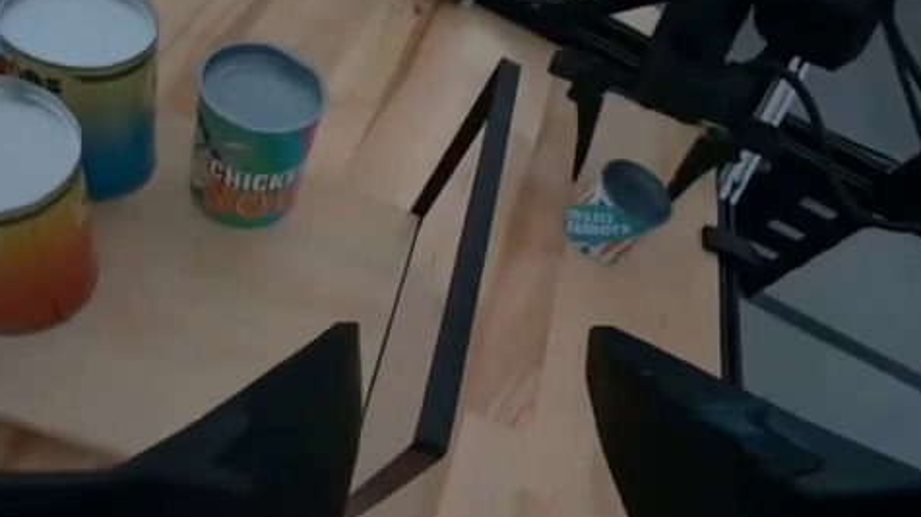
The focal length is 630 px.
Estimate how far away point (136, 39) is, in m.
0.292
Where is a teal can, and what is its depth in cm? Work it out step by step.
Position in the image: (260, 86)
Opposite edges: (247, 226), (267, 45)
Apparent size = sqrt((267 - 247)^2 + (226 - 45)^2) = 182 px
True size ≈ 10.0 cm
Depth = focal length * true size / apparent size = 630 * 10.0 / 182 = 34.6 cm
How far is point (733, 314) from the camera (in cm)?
53.6
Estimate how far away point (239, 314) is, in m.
0.335
